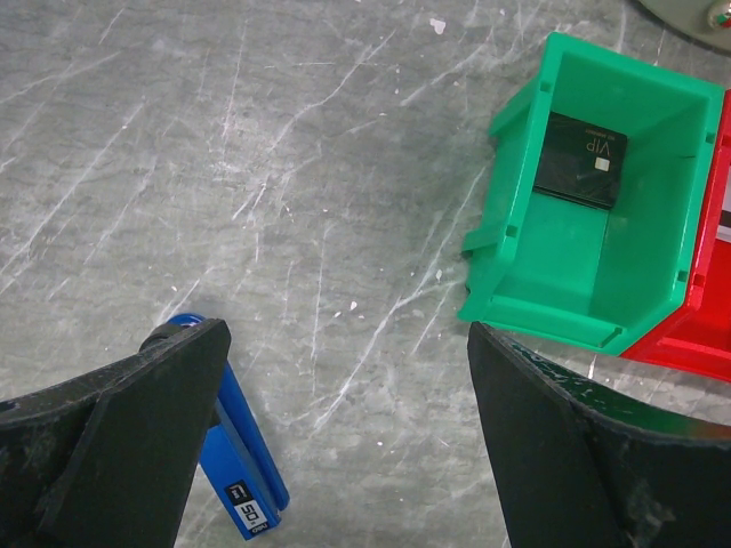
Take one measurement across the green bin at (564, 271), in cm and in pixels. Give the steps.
True span ~ 18.6 cm
Edge pixels: (558, 340), (623, 56)
Span in the image = sqrt((623 - 558)**2 + (340 - 56)**2) = 291 px
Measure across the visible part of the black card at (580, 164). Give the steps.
True span ~ 6.0 cm
Edge pixels: (571, 200), (592, 124)
Span in the image = sqrt((592 - 571)**2 + (200 - 124)**2) = 79 px
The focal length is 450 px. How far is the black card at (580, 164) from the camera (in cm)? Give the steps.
Depth = focal length * true span / span in the image = 450 * 6.0 / 79 = 34.2 cm
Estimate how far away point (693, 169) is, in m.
0.279
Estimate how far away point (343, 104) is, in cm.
33.0
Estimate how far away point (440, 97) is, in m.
0.338
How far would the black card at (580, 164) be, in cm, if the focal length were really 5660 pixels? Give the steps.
Depth = focal length * true span / span in the image = 5660 * 6.0 / 79 = 429.9 cm
